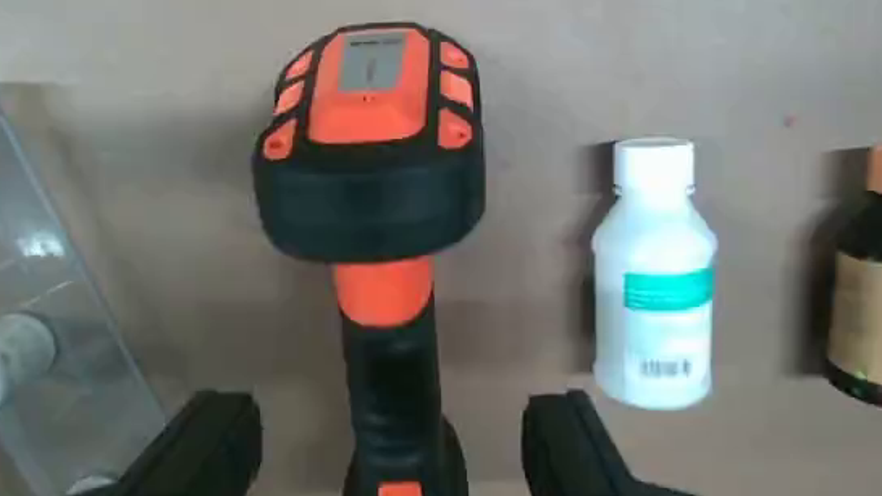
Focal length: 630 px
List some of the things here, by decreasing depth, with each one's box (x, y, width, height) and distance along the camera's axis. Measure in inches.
- white object: [66, 473, 50, 23]; 11.1 in
- white object: [591, 137, 126, 272]; 8.9 in

